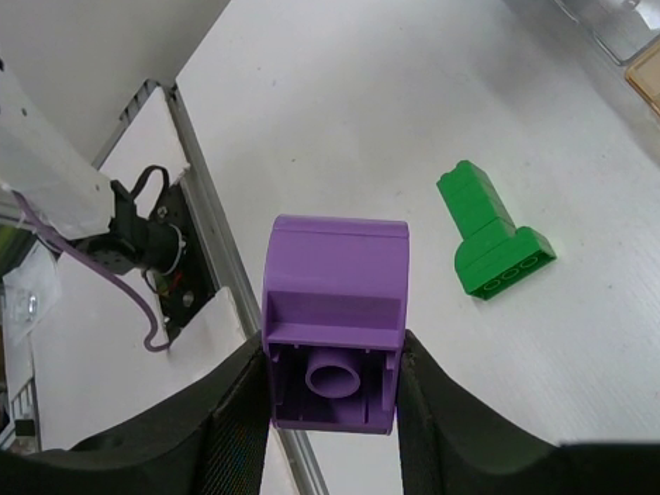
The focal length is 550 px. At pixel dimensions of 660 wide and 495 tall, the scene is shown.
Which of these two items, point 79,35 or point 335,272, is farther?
point 79,35

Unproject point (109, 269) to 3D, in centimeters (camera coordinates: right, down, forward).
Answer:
(-25.5, 2.6, 65.0)

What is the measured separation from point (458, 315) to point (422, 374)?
0.339 m

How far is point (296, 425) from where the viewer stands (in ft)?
0.449

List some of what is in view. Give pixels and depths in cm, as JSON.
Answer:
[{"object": "lighter purple brick", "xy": [335, 287], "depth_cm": 12.0}]

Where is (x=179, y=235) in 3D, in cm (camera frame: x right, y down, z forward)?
(-18.9, -1.4, 70.7)

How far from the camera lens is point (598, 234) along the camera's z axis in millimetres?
376

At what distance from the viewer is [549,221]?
402 mm

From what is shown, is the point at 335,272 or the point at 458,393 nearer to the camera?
the point at 458,393

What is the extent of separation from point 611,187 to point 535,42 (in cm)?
14.5

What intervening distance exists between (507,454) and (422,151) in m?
0.451

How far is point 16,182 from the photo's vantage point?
20.06 inches

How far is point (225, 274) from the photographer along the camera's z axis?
656mm

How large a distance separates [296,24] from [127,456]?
0.676 metres

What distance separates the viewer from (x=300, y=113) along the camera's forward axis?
0.632 m

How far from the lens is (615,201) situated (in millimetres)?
373

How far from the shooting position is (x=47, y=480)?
0.144ft

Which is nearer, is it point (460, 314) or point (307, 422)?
point (307, 422)
